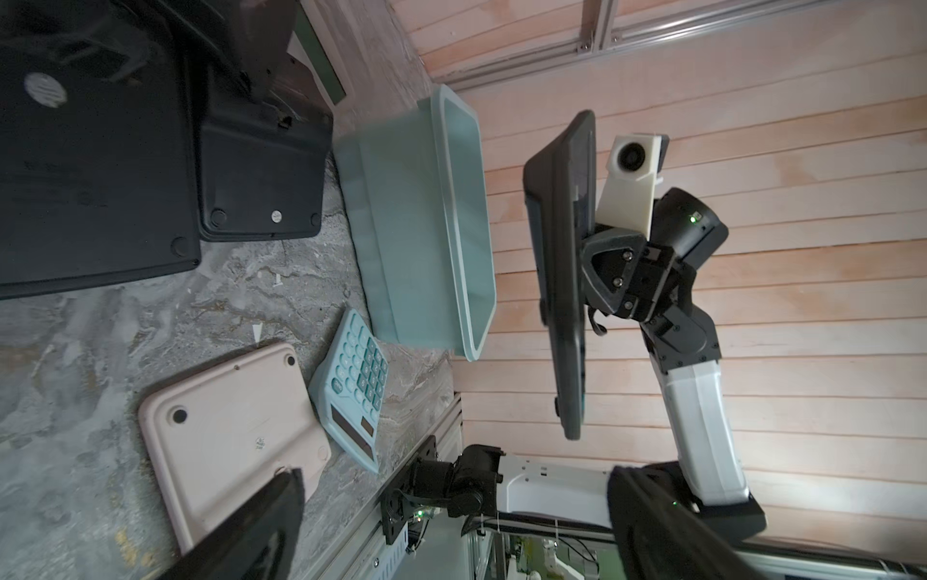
**Question:** Report the depth value at the storage box at (416, 226). In cm, please.
**Answer:** 35.7 centimetres

**Question:** In the photo, does the storage box at (416, 226) appear to the left of the hand? (yes/no)
**Answer:** Yes

